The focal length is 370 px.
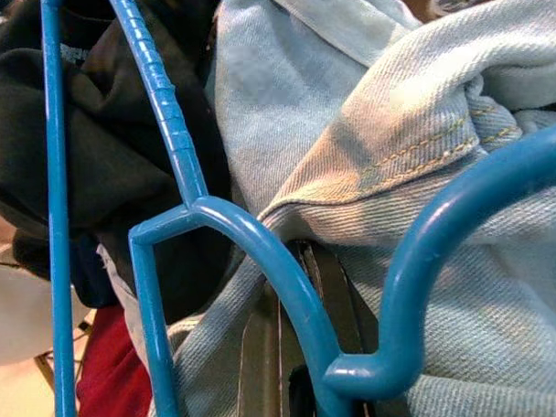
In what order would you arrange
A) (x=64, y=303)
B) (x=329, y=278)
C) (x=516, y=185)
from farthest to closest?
(x=64, y=303) > (x=329, y=278) > (x=516, y=185)

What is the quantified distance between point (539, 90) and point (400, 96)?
0.04 m

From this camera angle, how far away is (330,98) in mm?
135

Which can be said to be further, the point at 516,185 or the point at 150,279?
the point at 150,279

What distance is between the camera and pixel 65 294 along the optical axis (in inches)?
4.48

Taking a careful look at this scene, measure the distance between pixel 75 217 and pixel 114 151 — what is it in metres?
0.03

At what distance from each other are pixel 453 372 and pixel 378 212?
3.9 centimetres

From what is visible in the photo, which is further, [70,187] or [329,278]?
[70,187]

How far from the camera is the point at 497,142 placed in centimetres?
8.7

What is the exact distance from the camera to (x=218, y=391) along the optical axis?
0.10 m

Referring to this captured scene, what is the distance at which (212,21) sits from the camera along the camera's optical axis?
0.15 metres

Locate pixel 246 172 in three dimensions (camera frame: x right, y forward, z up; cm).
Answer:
(-1.1, 12.7, 1.2)

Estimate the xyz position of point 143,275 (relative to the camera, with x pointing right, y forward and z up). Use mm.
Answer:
(-35, 95, -17)

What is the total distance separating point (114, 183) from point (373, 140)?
98 mm

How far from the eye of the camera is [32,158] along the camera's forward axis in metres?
0.14

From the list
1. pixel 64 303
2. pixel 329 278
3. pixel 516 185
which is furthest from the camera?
pixel 64 303

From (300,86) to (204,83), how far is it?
39mm

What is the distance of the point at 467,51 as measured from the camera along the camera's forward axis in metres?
0.08

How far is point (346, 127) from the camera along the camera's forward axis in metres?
0.09

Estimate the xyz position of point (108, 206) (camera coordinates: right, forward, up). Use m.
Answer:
(-0.065, 0.140, 0.001)

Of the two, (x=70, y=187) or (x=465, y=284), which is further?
(x=70, y=187)

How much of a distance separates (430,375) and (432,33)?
0.254 feet

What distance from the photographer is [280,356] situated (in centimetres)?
6.7
